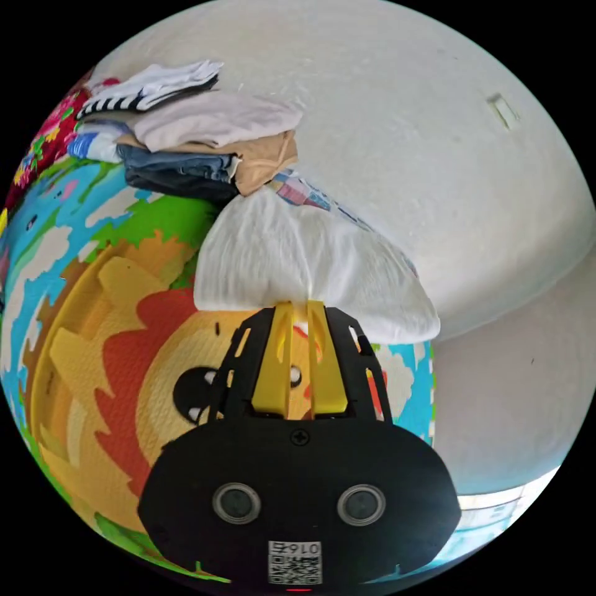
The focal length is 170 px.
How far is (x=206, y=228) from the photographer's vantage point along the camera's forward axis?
29.8 centimetres
